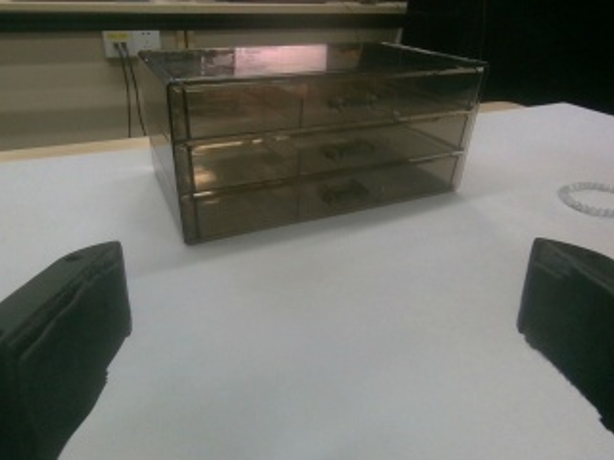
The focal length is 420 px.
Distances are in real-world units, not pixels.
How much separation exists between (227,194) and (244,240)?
1.35 inches

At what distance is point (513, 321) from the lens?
0.758ft

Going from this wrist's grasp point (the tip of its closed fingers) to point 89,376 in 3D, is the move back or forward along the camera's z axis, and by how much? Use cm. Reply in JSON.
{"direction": "back", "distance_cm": 4.3}

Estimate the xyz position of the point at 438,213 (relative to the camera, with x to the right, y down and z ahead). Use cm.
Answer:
(10.2, -1.3, 33.1)

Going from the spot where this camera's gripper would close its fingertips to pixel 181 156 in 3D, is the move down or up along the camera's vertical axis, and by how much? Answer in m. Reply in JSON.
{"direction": "up", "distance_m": 0.051}

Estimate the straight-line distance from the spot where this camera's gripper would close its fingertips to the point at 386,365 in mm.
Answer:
108

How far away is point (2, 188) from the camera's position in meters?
0.321

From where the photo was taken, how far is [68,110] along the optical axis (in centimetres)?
126.3

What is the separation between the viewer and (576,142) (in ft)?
1.633

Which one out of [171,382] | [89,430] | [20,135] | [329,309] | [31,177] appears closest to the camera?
[89,430]

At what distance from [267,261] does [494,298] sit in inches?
5.32

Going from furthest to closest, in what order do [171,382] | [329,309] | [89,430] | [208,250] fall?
[208,250] > [329,309] > [171,382] > [89,430]

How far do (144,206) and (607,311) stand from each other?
0.976 feet

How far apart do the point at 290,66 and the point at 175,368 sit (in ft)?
0.900

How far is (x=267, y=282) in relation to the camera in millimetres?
245

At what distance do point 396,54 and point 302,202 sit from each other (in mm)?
184

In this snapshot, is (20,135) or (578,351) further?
(20,135)

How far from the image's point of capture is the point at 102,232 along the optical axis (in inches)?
10.92

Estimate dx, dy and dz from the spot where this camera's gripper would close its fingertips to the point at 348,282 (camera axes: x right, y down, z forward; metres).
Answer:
(0.021, 0.024, 0.136)

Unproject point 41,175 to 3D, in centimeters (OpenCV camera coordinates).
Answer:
(-22.9, -4.7, 34.4)

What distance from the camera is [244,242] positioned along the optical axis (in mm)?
279

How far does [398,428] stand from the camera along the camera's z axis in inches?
6.74

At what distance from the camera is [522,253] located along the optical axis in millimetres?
288

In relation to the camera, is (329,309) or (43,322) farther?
(329,309)

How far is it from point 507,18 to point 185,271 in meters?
1.198

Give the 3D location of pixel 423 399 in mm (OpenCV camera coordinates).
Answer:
(50, 74, 184)

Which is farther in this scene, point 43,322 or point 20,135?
point 20,135
